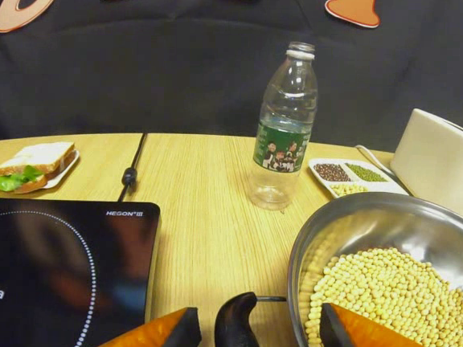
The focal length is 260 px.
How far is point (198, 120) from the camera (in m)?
0.559
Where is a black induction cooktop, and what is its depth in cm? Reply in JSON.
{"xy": [38, 267], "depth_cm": 13.5}
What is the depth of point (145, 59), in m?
0.438
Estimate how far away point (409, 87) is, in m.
0.544
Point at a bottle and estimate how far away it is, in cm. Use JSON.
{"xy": [288, 104], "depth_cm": 26.4}
